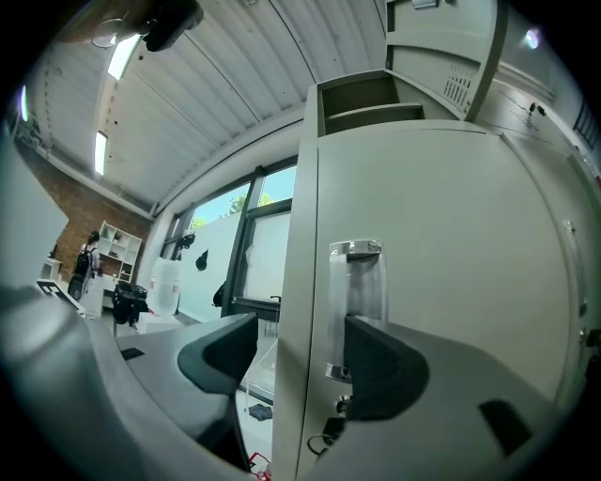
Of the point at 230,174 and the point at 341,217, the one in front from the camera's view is the point at 341,217.
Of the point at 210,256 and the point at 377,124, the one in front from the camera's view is the point at 377,124.
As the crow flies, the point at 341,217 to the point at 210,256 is 1717 millimeters.
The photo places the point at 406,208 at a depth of 103 millimeters.
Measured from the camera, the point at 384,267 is 98 millimeters away.
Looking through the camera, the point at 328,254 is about 111 millimeters away.
